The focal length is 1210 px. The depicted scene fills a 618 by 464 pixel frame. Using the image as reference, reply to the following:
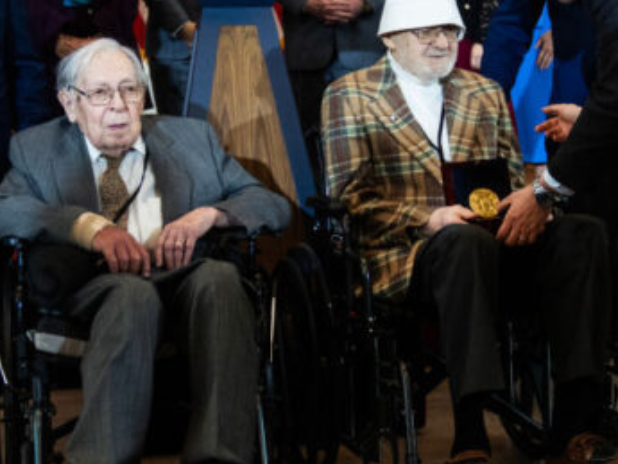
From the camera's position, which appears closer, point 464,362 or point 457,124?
point 464,362

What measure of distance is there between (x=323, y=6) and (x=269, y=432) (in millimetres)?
1808

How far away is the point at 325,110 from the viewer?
10.2 ft

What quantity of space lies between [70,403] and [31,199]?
1.40 meters

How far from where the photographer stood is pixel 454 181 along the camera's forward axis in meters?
3.10

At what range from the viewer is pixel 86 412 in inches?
91.7

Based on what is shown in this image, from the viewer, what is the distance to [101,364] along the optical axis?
7.76 ft

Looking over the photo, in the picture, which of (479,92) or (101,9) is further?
(101,9)

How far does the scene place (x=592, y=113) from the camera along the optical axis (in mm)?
2531

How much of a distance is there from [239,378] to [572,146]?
857mm

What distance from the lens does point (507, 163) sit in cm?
314

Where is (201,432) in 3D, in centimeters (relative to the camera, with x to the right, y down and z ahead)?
(-21, 39, 238)

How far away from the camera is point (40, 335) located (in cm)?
249

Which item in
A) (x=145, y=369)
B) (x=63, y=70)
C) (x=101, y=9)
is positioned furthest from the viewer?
(x=101, y=9)

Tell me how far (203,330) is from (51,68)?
191cm

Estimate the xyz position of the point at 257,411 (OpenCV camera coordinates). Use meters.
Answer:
(-0.11, 0.36, 2.45)

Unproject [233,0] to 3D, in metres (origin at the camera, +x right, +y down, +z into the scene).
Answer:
(-0.22, -0.67, 3.47)

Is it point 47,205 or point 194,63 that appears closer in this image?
point 47,205

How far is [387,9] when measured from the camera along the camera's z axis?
10.4 feet

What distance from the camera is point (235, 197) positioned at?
283cm

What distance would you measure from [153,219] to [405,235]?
0.62m

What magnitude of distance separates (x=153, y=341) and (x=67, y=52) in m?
1.88

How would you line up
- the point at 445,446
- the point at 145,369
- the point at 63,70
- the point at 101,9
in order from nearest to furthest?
1. the point at 145,369
2. the point at 63,70
3. the point at 445,446
4. the point at 101,9
